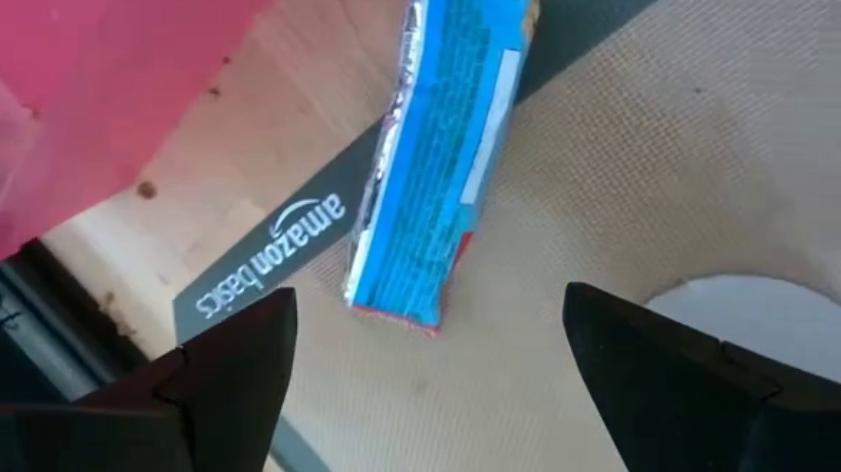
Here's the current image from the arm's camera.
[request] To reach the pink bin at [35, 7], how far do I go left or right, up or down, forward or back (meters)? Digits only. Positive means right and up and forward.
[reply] (-0.151, +0.072, +0.105)
